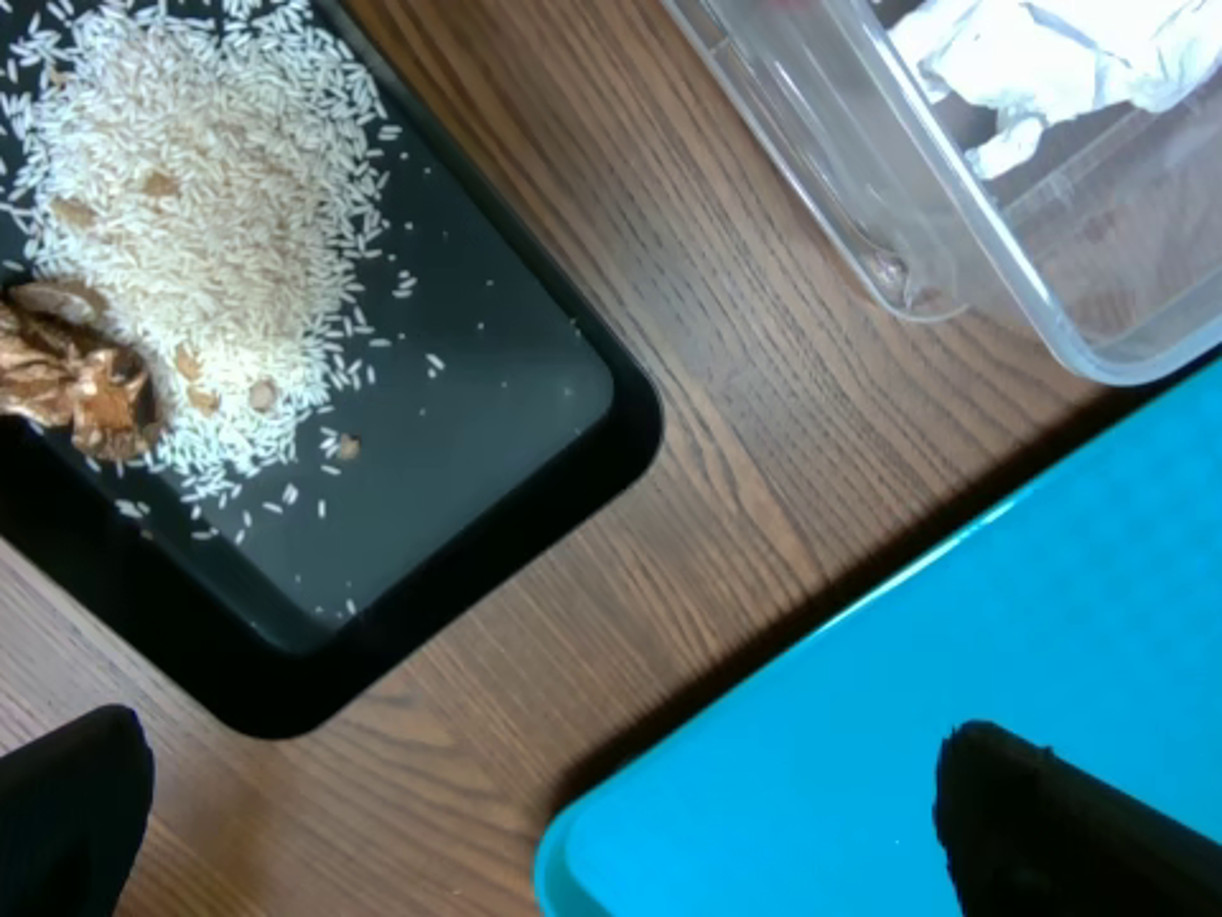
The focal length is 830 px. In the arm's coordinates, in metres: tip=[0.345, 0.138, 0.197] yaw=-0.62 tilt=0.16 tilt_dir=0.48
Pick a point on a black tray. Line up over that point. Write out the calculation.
Black tray: pixel (507, 444)
Where the gripper would land: (506, 378)
Gap right in the picture ≈ 0.000 m
Gap up in the picture ≈ -0.024 m
Picture right, in the arm's axes = (cos(yaw), sin(yaw)) = (cos(-0.62), sin(-0.62)) = (0.814, -0.581)
Picture up, in the arm's axes = (-sin(yaw), cos(yaw)) = (0.581, 0.814)
Move = gap right × picture right + gap up × picture up = 0.000 × (0.814, -0.581) + (-0.024) × (0.581, 0.814) = (-0.014, -0.020) m
Goal = tip + move = (0.345, 0.138) + (-0.014, -0.020) = (0.331, 0.118) m
Length of the move = √((-0.014)² + (-0.020)²) = 0.024 m
Already lined up (within 0.02 m)? 0.024 ≥ 0.02, so no
